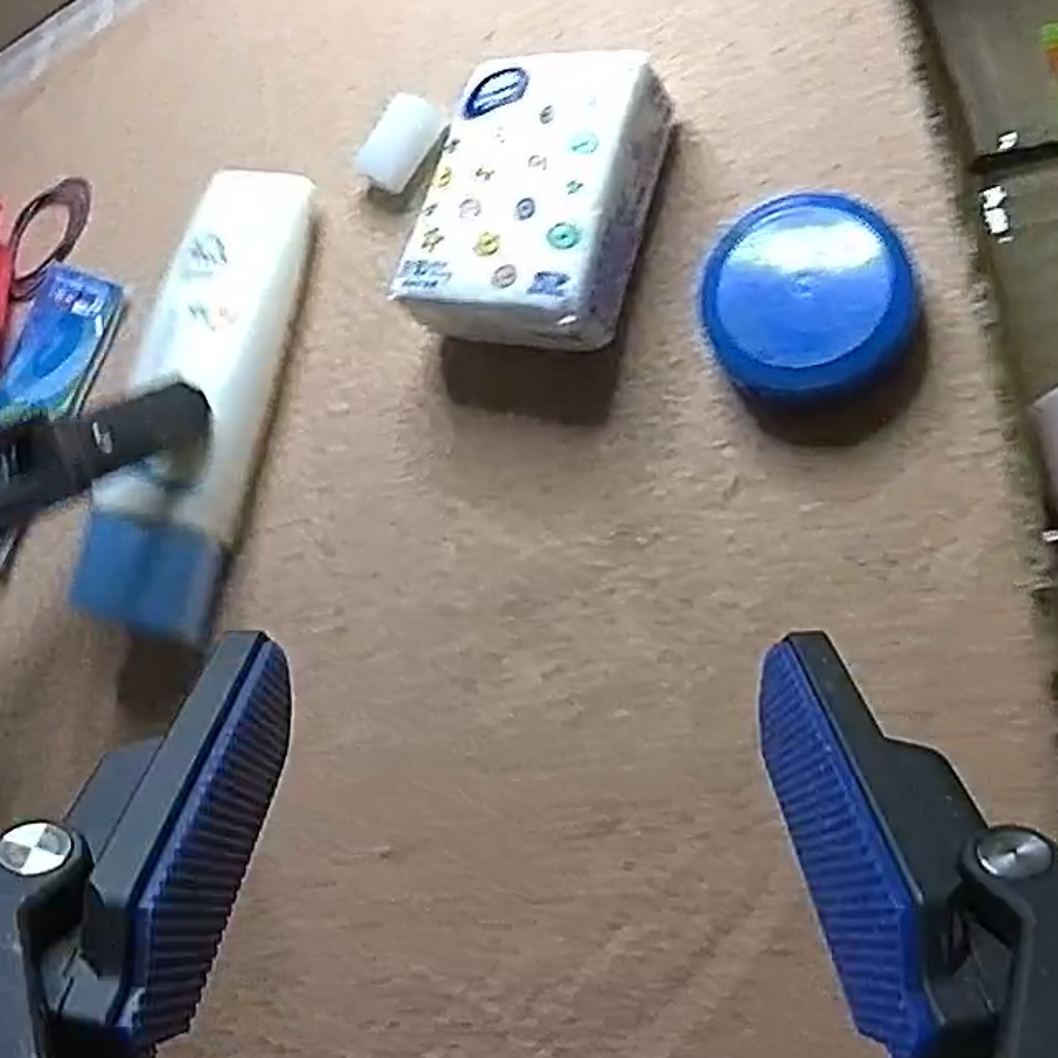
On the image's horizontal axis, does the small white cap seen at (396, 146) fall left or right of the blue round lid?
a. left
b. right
a. left

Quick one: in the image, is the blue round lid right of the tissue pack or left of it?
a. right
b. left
a. right

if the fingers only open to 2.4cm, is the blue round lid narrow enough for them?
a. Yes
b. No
b. No

